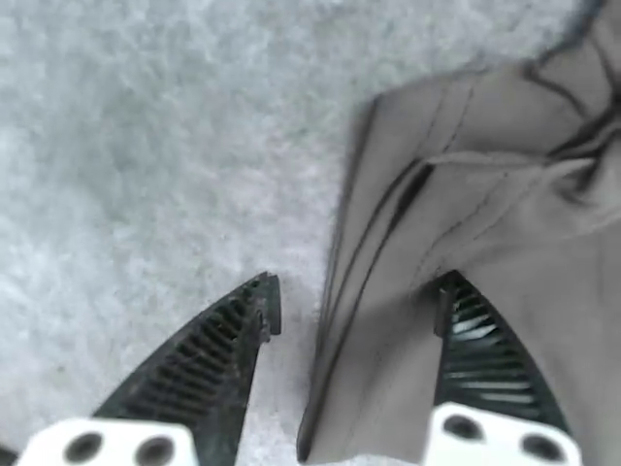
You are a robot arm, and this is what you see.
Question: How much farther into the scene does the surface at (183, 277) lie than the surface at (406, 139) in millimeters?
Answer: 25

Question: Work out how far the surface at (183, 277) is from the surface at (85, 69). [millimeters]
Answer: 58

Question: How far is it from the surface at (562, 377) over to the surface at (363, 254) in millimeters?
Answer: 71

Question: Give me the depth of the surface at (562, 377). [millimeters]
Answer: 128

